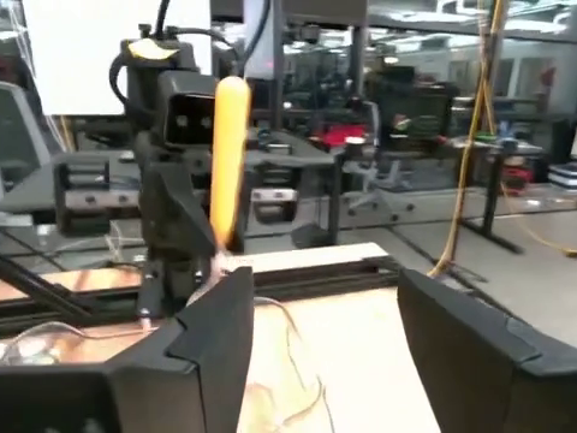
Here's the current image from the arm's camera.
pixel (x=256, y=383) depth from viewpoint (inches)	17.8
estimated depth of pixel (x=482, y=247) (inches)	113.9
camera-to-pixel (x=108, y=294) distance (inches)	23.4
